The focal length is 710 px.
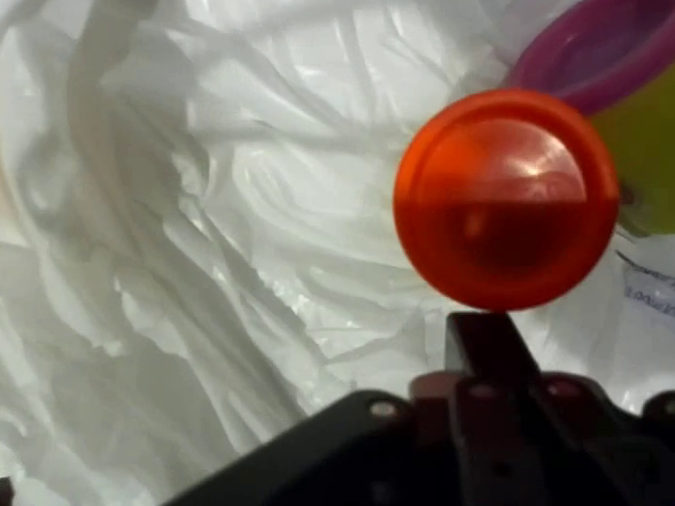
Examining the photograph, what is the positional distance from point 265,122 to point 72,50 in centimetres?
6.2

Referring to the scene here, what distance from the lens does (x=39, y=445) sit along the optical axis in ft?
0.60

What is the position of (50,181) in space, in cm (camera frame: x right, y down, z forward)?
(-6.9, -1.7, 17.3)

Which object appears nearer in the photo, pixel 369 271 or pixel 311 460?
pixel 311 460

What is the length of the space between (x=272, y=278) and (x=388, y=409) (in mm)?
118

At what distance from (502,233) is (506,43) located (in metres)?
0.07

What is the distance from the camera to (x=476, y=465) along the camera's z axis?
97 millimetres

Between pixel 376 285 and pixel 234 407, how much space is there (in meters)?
0.06

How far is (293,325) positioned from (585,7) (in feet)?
0.42

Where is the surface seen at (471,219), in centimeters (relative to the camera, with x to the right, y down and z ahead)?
(2.9, -0.7, 15.4)

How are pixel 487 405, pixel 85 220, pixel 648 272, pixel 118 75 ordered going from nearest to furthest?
pixel 487 405, pixel 85 220, pixel 118 75, pixel 648 272

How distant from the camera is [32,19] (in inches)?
6.17

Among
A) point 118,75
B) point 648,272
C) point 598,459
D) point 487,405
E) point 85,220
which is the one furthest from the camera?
point 648,272

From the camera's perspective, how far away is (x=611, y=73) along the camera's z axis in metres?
0.16

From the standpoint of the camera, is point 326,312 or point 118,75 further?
point 326,312

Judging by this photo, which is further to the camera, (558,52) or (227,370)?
(227,370)

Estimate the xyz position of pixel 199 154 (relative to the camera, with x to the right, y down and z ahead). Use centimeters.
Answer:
(-4.1, -2.9, 21.4)

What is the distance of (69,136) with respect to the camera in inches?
6.78

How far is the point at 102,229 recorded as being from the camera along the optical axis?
0.19m

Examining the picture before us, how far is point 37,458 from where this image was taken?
0.18 metres

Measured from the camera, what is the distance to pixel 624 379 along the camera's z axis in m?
0.24

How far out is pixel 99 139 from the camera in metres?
0.20

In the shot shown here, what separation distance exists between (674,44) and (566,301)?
0.10m
